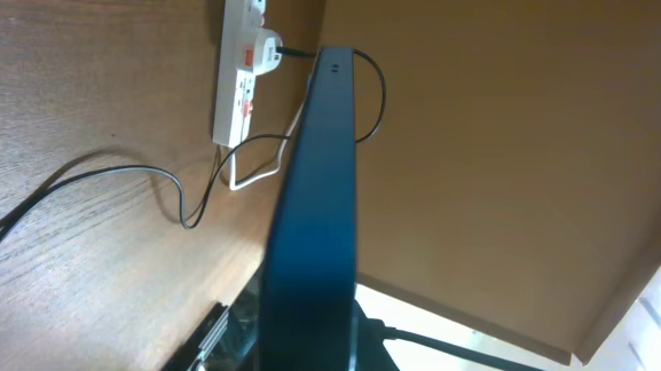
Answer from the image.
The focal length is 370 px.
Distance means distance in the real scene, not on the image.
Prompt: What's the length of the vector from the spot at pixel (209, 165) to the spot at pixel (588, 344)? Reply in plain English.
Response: distance from the spot at pixel (209, 165) to the spot at pixel (588, 344) is roughly 915 millimeters

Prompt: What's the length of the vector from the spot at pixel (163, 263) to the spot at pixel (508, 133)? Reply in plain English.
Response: distance from the spot at pixel (163, 263) to the spot at pixel (508, 133) is roughly 658 millimeters

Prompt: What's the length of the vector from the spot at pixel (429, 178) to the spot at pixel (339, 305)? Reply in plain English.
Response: distance from the spot at pixel (429, 178) to the spot at pixel (339, 305) is roughly 790 millimeters

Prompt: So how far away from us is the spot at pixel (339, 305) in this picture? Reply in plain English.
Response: The distance from the camera to the spot at pixel (339, 305) is 61 millimeters.

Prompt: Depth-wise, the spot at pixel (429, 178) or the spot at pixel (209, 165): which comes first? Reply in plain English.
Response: Comparing the spot at pixel (429, 178) with the spot at pixel (209, 165), the nearer to the camera is the spot at pixel (209, 165).

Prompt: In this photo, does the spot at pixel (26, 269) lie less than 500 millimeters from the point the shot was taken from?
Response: Yes

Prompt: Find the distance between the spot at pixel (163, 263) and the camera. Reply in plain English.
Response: From where the picture was taken, the spot at pixel (163, 263) is about 447 millimeters away.

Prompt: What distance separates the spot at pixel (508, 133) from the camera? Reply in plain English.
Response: From the viewpoint of this photo, the spot at pixel (508, 133) is 739 millimeters away.

